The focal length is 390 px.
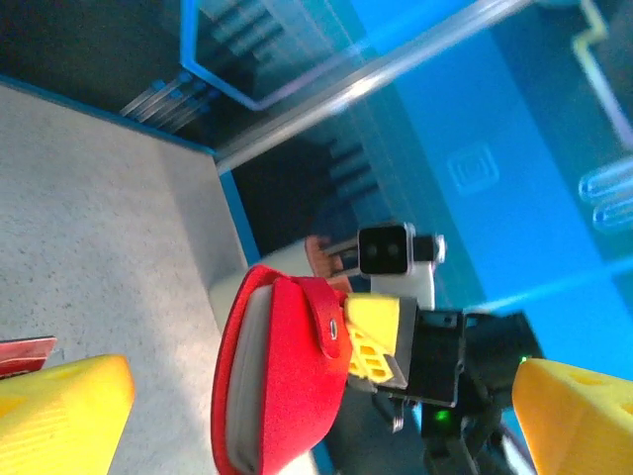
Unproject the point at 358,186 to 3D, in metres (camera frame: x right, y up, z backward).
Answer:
(0.087, 0.104, -0.795)

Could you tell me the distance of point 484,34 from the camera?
0.702 metres

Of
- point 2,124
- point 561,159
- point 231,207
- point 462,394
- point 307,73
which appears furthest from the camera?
point 231,207

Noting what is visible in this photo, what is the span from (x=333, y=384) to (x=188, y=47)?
1.789ft

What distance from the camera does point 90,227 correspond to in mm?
498

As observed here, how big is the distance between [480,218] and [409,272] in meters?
0.473

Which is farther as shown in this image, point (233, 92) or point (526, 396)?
point (233, 92)

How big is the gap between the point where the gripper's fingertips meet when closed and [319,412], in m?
0.095

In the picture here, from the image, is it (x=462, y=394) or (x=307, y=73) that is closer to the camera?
(x=462, y=394)

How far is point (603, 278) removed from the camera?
2.054 feet

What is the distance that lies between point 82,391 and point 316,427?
0.120 meters

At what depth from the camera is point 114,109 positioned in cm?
62.3

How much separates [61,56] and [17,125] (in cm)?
10.7

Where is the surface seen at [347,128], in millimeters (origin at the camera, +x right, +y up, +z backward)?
(65, 227, -805)

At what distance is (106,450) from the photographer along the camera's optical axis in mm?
84

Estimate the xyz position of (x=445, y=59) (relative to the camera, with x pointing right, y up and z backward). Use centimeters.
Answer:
(24.6, 33.7, -72.9)

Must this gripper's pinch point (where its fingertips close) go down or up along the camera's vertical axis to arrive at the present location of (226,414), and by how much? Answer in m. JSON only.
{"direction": "down", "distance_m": 0.029}

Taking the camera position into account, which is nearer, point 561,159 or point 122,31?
point 122,31

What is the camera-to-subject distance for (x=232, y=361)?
143mm

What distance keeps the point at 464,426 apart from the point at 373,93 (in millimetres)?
647

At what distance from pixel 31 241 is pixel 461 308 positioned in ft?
2.186

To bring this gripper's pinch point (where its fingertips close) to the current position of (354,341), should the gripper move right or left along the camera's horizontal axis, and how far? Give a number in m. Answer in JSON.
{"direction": "right", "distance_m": 0.021}

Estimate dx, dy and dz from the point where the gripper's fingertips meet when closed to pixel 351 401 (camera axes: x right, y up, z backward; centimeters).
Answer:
(7.1, -30.3, -69.6)

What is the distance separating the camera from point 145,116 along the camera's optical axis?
26.37 inches

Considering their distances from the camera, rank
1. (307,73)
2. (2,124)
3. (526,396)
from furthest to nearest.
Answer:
(307,73)
(2,124)
(526,396)

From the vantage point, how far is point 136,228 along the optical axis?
0.570 meters

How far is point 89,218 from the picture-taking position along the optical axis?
19.75 inches
